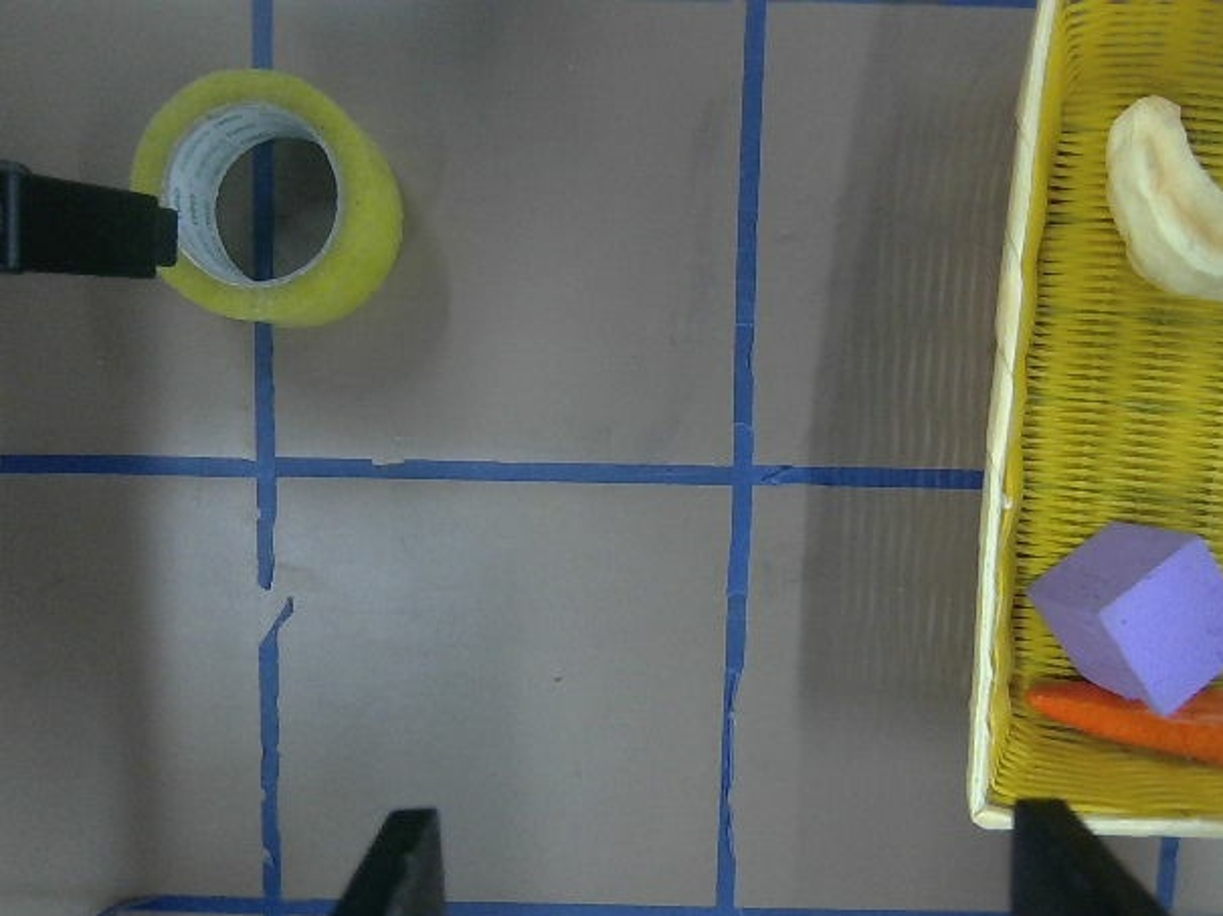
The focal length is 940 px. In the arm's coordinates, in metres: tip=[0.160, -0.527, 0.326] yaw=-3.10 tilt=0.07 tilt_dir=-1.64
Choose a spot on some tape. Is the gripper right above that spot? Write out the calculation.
Tape: pixel (227, 112)
Going straight down, the gripper lands at: (675, 578)
Gap right in the image ≈ -0.198 m
Gap up in the image ≈ 0.221 m
Image right, in the arm's axes = (cos(yaw), sin(yaw)) = (cos(-3.10), sin(-3.10)) = (-0.999, -0.042)
Image up, in the arm's axes = (-sin(yaw), cos(yaw)) = (0.042, -0.999)
Move = gap right · image right + gap up · image up = -0.198 · (-0.999, -0.042) + 0.221 · (0.042, -0.999) = (0.207, -0.212) m
Goal = tip + move = (0.160, -0.527) + (0.207, -0.212) = (0.367, -0.739) m
Distance to move = √(0.207² + (-0.212)²) = 0.296 m
Lined up (within 0.02 m)? 0.296 ≥ 0.02, so no
